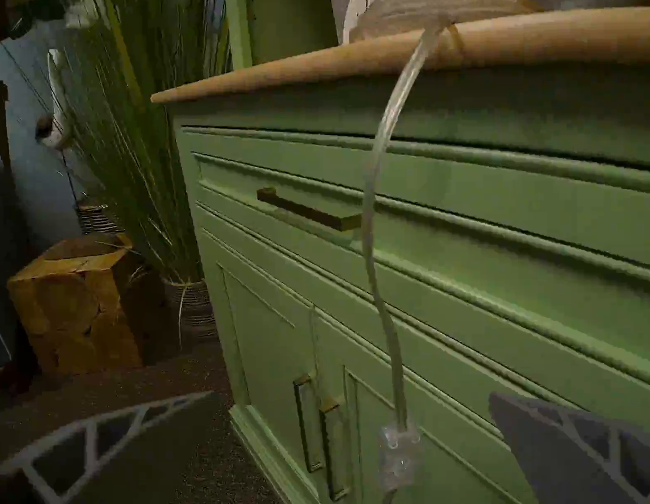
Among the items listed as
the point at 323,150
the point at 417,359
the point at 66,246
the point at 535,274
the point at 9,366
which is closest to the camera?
the point at 535,274

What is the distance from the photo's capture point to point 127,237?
134.9cm

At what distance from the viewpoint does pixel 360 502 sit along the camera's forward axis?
1.591ft

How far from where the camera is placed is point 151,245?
1.281 m

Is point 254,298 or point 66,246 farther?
point 66,246

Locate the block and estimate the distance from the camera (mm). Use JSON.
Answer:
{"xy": [397, 459], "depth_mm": 241}

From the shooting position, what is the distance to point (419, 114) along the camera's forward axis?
240 mm

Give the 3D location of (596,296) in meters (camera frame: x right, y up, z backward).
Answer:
(0.130, -0.020, -0.177)

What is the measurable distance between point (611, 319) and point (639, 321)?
14 mm

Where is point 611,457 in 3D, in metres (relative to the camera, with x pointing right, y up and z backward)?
(0.052, -0.037, -0.062)

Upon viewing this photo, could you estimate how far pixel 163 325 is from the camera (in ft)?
4.489

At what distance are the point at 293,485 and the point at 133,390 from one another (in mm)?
677

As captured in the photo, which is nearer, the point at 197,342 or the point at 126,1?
the point at 126,1

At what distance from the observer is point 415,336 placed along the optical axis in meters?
0.297

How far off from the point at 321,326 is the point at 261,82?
0.802 ft

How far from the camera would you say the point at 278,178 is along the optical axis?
0.432m

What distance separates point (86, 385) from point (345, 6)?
1.253 metres

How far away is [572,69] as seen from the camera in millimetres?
157
